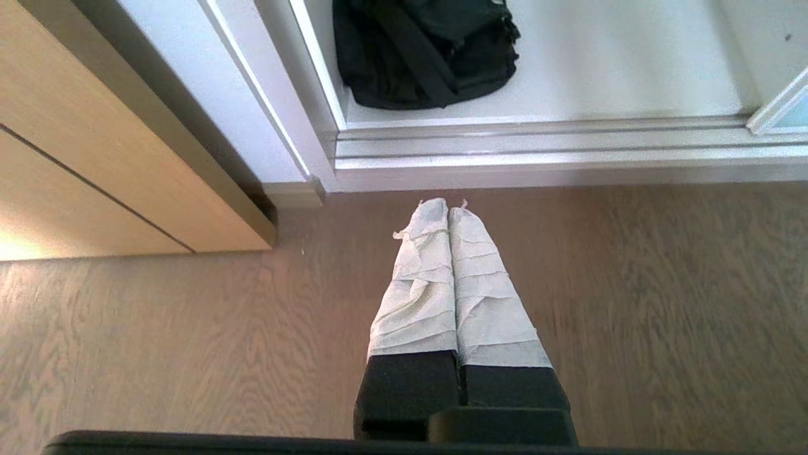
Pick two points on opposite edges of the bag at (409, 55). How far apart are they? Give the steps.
Real size ≈ 34.9 cm
Edge pixels: (336, 55), (517, 55)
Size in the image = 517 − 336 = 181 px
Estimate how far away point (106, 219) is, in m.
0.638
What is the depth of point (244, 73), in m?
0.524
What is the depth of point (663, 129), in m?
0.749
